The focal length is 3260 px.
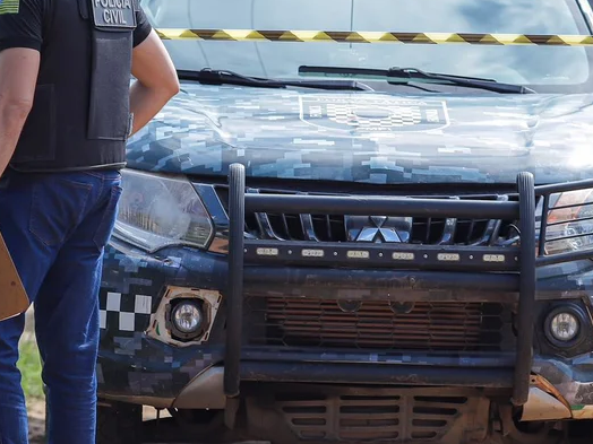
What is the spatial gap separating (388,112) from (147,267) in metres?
1.28

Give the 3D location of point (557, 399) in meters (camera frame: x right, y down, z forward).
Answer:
(0.72, 0.49, 8.95)

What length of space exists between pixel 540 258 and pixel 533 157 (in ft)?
1.56

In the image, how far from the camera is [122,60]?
8.49 metres

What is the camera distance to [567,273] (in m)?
8.93

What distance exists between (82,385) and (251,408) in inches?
31.0

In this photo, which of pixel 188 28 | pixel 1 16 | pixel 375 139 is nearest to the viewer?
pixel 1 16

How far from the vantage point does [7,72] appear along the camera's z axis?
314 inches

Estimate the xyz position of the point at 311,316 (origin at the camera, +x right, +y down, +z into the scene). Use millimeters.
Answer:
(42, 263, 9011)

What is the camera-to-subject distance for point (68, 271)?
8.52 m

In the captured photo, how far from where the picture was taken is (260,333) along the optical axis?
8950 millimetres

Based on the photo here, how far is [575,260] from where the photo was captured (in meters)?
8.98

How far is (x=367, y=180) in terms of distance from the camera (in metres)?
9.10

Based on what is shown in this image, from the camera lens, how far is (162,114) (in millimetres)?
9823

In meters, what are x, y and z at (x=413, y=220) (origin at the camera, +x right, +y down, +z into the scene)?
(0.33, 0.00, 9.08)

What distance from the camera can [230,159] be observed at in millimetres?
9134

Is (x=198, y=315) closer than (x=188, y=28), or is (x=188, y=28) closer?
(x=198, y=315)

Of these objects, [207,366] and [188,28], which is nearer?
[207,366]

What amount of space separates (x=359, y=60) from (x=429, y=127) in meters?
1.28

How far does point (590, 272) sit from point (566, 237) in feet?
0.42

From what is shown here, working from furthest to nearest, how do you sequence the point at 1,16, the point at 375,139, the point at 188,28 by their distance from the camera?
the point at 188,28 → the point at 375,139 → the point at 1,16

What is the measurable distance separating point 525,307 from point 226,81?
2127 mm
